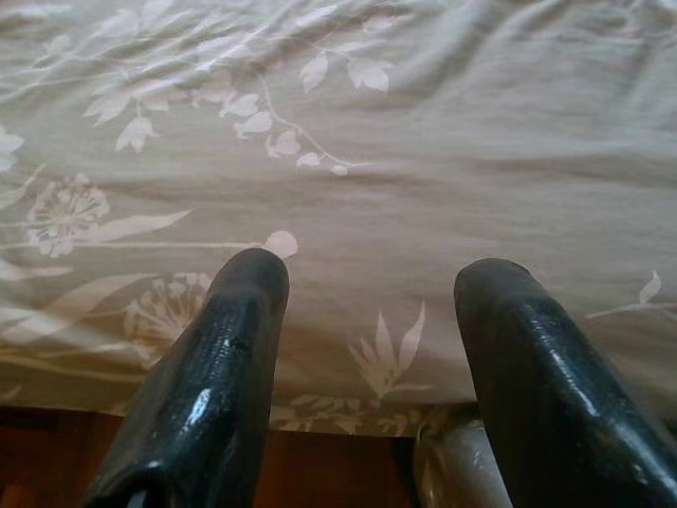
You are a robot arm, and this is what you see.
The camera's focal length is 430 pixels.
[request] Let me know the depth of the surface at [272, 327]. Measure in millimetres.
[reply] Roughly 83 mm.
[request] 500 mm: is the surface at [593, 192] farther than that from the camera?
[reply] No.
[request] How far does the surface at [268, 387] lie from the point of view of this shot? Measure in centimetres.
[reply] Roughly 8 cm.
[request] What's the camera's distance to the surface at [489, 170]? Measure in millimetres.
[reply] Roughly 283 mm.
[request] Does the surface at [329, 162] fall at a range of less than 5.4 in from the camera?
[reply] No.
